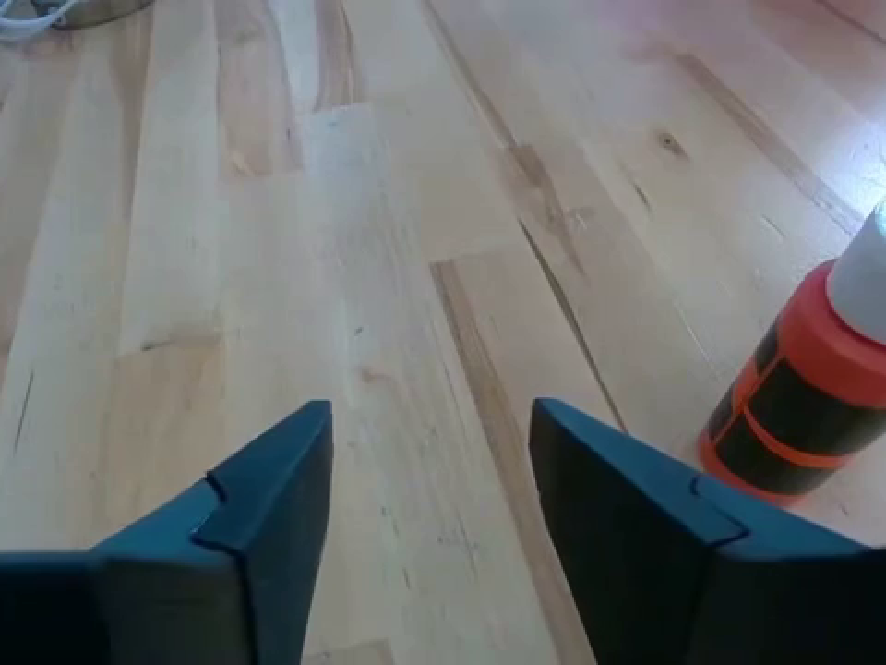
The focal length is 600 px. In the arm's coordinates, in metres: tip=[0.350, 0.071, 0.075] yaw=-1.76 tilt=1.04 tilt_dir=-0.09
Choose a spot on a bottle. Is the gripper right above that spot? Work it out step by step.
Bottle: at (874, 338)
Spot straight below the gripper: (471, 573)
Offset right in the picture ≈ 0.087 m
Offset up in the picture ≈ 0.020 m
Picture right, in the arm's axes = (cos(yaw), sin(yaw)) = (cos(-1.76), sin(-1.76)) = (-0.188, -0.982)
Picture up, in the arm's axes = (-sin(yaw), cos(yaw)) = (0.982, -0.188)
Move = offset right × picture right + offset up × picture up = 0.087 × (-0.188, -0.982) + 0.020 × (0.982, -0.188) = (0.003, -0.089) m
New position = tip + move = (0.350, 0.071) + (0.003, -0.089) = (0.353, -0.018) m
Distance to move = √(0.003² + (-0.089)²) = 0.089 m
Lined up (within 0.02 m)? 0.089 ≥ 0.02, so no
